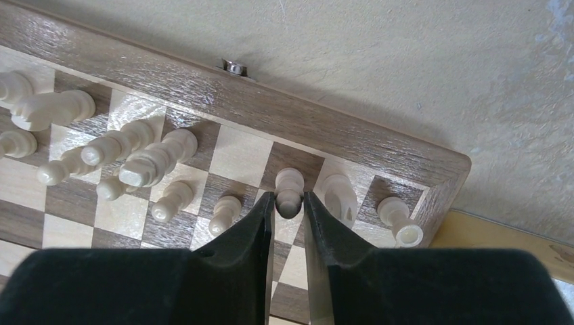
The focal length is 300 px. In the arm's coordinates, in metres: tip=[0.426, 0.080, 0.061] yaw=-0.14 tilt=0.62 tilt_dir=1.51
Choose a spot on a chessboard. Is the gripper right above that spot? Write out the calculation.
Chessboard: pixel (264, 131)
Where the gripper would land: (289, 197)
Gap right in the image: about -0.015 m
Gap up in the image: about 0.030 m
Image right, in the arm's axes = (cos(yaw), sin(yaw)) = (cos(-0.14), sin(-0.14)) = (0.990, -0.140)
Image up, in the arm's axes = (-sin(yaw), cos(yaw)) = (0.140, 0.990)
Move = gap right * image right + gap up * image up = -0.015 * (0.990, -0.140) + 0.030 * (0.140, 0.990) = (-0.011, 0.032) m
Goal = tip + move = (0.426, 0.080) + (-0.011, 0.032) = (0.415, 0.112) m
Length of the move = sqrt((-0.011)^2 + 0.032^2) = 0.034 m
Lined up (within 0.02 m)? 0.034 >= 0.02, so no
